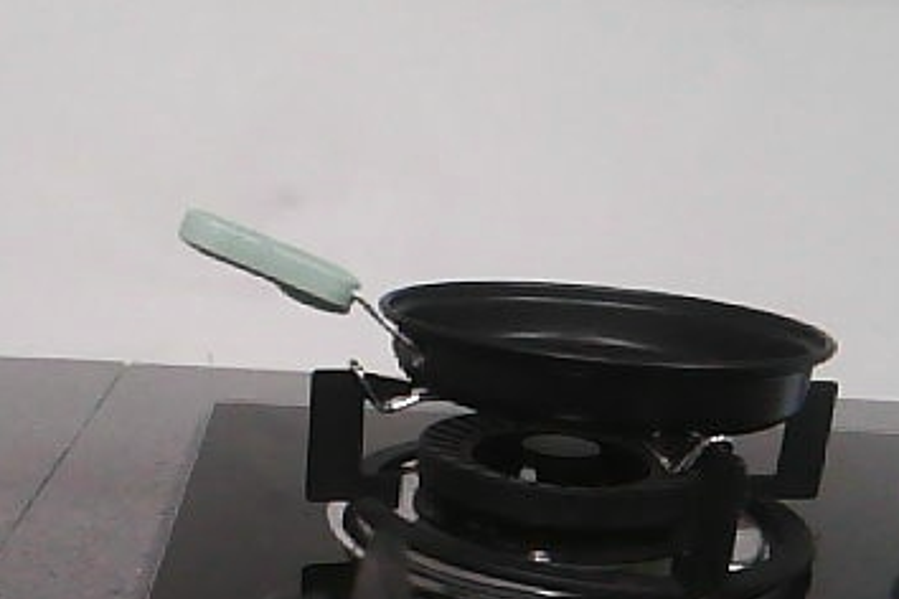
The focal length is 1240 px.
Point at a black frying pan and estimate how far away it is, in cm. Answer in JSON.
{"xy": [565, 364], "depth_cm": 39.2}
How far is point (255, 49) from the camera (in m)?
0.70
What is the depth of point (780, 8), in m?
0.70
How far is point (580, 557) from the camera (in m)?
0.43
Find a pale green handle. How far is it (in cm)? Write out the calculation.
Position in the image: (303, 275)
Opposite edges: (180, 226), (354, 297)
Size in pixels = √((354 - 180)² + (297 - 226)²) = 188 px
True size ≈ 6.1 cm
Depth = focal length · true size / size in pixels = 1240 · 6.1 / 188 = 40.2 cm
